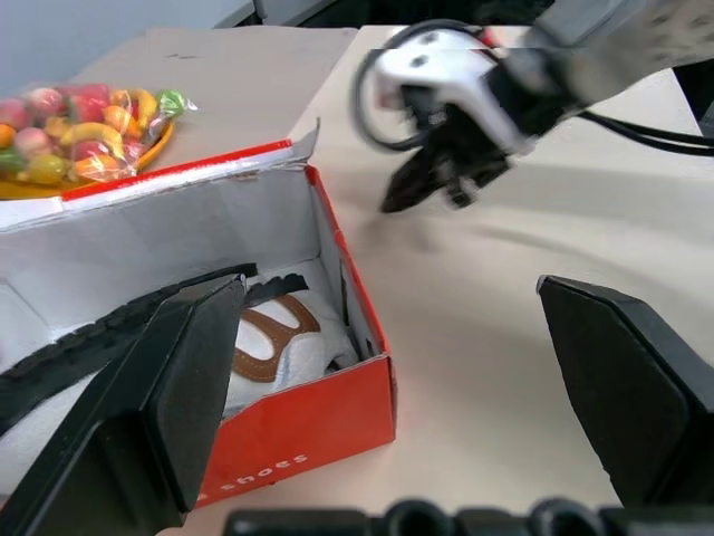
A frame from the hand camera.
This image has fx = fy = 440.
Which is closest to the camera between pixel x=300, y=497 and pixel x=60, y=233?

Pixel x=300, y=497.

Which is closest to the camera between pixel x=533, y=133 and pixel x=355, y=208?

Pixel x=533, y=133.

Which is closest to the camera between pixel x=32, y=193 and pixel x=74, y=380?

Pixel x=74, y=380.

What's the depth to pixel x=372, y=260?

Approximately 30.1 cm.

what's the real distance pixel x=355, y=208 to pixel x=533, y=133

Approximately 14.8 cm.

